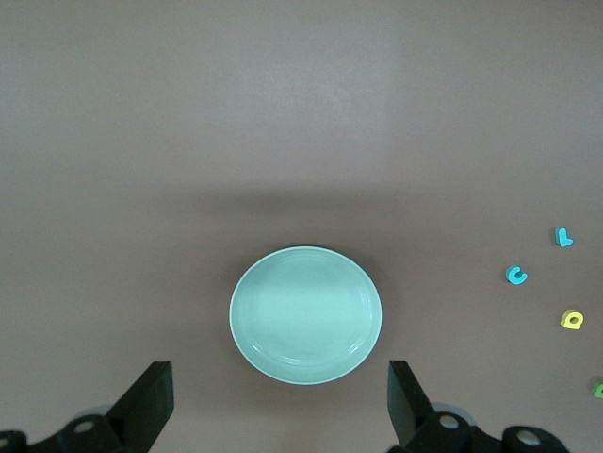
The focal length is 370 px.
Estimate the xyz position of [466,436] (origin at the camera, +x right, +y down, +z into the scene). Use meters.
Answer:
(0.044, 0.056, 0.098)

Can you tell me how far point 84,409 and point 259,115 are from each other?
49.9 centimetres

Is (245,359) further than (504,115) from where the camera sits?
Yes

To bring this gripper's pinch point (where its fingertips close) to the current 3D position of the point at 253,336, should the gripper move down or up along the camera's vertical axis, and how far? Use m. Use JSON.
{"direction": "down", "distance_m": 0.082}

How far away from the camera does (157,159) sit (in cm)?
45.1

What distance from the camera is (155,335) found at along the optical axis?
51.1 centimetres

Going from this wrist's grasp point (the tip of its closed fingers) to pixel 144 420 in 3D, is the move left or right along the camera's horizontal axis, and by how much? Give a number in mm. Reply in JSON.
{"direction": "left", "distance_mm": 44}

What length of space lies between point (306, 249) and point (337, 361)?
16.4 centimetres

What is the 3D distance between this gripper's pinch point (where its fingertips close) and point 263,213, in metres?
0.317

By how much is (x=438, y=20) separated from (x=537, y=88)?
0.470 ft

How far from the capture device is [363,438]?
55.2 cm

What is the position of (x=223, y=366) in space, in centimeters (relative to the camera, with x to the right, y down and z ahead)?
(-11.6, 19.5, 52.3)

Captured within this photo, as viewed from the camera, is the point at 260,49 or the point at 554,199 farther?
the point at 554,199

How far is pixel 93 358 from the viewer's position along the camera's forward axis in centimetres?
52.0

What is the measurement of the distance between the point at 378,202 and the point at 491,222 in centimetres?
15.0

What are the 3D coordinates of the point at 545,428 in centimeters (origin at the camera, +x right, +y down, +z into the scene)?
(36.3, 29.9, 54.6)

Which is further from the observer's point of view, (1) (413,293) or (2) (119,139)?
(1) (413,293)

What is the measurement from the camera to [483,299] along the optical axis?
495 millimetres

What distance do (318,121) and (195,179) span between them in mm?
169

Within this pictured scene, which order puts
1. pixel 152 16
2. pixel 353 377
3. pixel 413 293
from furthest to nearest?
pixel 353 377
pixel 413 293
pixel 152 16

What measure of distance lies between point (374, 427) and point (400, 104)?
46.0 centimetres

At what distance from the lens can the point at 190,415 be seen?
544 mm

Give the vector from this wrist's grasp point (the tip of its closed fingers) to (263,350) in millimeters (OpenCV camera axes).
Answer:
(-46, 103, 338)

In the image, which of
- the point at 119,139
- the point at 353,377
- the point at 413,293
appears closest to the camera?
the point at 119,139

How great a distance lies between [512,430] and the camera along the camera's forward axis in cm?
9.9

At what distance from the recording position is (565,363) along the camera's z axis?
51.9 centimetres

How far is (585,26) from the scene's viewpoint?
41.3 centimetres
